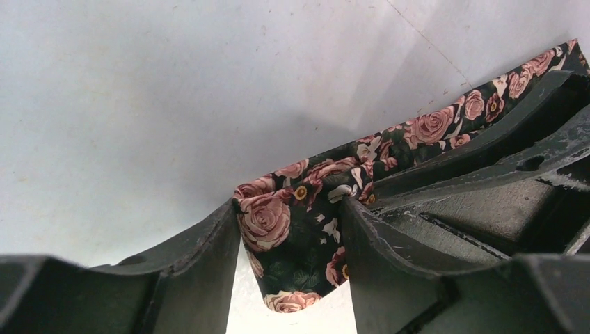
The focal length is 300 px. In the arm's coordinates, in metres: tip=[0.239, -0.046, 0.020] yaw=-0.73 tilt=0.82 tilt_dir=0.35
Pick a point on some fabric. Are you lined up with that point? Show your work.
Fabric: pixel (285, 204)
Going straight down, the gripper lands at: (292, 203)
Gap right in the image: about -0.010 m
Gap up in the image: about 0.003 m
Image right, in the arm's axes = (cos(yaw), sin(yaw)) = (cos(-0.73), sin(-0.73)) = (0.745, -0.667)
Image up, in the arm's axes = (-sin(yaw), cos(yaw)) = (0.667, 0.745)
Move = gap right * image right + gap up * image up = -0.010 * (0.745, -0.667) + 0.003 * (0.667, 0.745) = (-0.005, 0.009) m
Goal = tip + move = (0.239, -0.046) + (-0.005, 0.009) = (0.234, -0.037) m
Distance to move = sqrt((-0.005)^2 + 0.009^2) = 0.010 m
Lined up (within 0.02 m)? 0.010 < 0.02, so yes
